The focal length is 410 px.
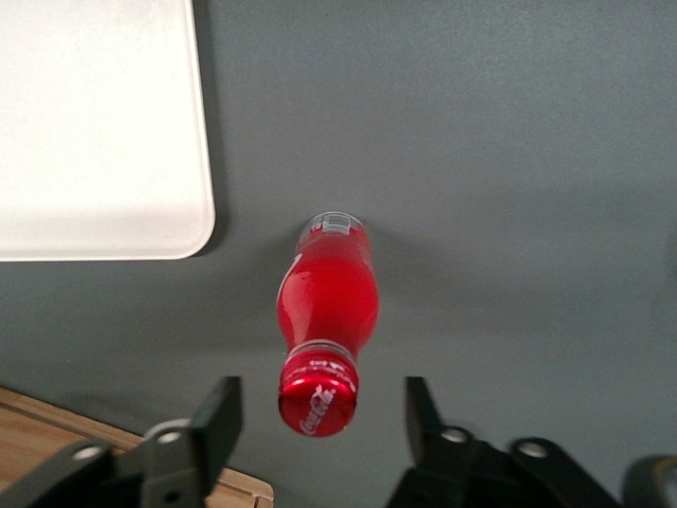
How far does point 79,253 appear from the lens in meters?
0.303

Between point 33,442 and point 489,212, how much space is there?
39.0 centimetres

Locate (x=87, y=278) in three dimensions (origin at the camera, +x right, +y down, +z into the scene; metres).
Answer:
(-0.197, 0.019, 0.311)

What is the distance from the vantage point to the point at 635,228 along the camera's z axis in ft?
1.004

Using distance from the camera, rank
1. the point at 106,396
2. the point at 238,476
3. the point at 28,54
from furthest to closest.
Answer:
1. the point at 238,476
2. the point at 106,396
3. the point at 28,54

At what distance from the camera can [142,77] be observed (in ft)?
0.876

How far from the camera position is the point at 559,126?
11.10 inches

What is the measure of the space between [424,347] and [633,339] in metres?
0.175

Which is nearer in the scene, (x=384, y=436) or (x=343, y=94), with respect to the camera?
(x=343, y=94)

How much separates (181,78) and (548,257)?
0.294 meters

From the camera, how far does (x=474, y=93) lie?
275mm

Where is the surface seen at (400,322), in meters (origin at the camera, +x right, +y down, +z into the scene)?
(0.046, 0.054, 0.327)

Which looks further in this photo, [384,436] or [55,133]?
[384,436]

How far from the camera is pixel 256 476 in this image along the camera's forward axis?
14.77 inches

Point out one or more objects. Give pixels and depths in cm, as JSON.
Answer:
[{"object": "bottle", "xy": [326, 302], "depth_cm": 17.8}, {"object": "cap", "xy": [318, 398], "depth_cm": 13.4}]

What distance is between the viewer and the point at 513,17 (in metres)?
0.260

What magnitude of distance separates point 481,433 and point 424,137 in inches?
10.40

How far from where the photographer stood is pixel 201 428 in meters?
0.110
